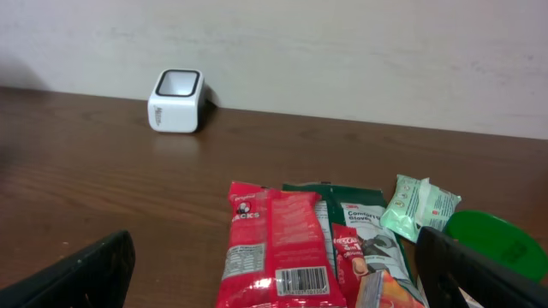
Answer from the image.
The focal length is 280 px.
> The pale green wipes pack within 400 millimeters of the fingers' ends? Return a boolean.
True
